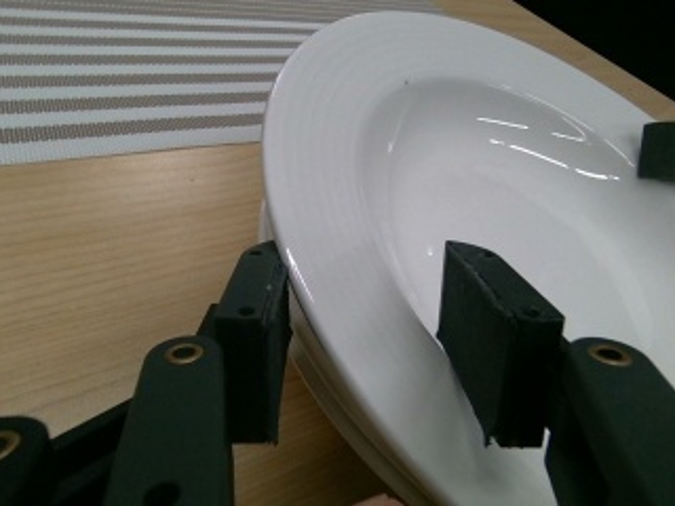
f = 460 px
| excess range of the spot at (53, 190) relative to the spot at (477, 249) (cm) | 8.6 |
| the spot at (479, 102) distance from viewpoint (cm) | 19.0 |
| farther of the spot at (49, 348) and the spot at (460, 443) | spot at (49, 348) |
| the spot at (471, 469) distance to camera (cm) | 8.0 |
